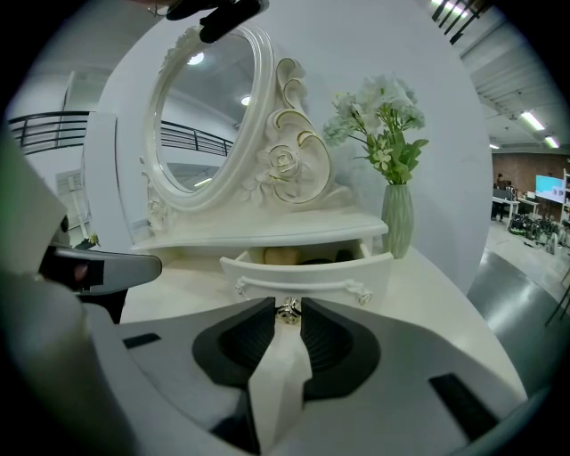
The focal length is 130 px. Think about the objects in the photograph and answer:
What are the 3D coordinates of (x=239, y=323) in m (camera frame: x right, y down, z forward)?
(-0.026, 0.050, 0.061)

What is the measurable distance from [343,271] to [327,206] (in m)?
0.165

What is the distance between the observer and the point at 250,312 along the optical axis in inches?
3.04

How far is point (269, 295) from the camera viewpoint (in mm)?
122

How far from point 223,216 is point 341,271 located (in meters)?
0.301

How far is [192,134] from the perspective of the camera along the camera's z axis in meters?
2.961

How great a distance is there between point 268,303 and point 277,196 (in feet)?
0.659

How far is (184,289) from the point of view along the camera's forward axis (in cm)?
22.0

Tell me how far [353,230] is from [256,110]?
27.5 cm

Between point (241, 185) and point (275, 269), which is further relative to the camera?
point (241, 185)

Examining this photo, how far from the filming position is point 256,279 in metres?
0.124

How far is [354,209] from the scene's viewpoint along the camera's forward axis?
21.3cm

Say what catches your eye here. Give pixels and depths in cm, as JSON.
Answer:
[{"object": "drawer", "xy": [308, 269], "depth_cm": 10.8}]

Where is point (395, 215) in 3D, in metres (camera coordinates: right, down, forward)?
(0.166, -0.023, 0.172)

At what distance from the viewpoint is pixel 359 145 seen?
247 millimetres

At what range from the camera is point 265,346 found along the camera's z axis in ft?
0.268

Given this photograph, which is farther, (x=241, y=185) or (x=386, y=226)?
(x=241, y=185)

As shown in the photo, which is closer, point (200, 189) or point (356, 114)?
point (356, 114)
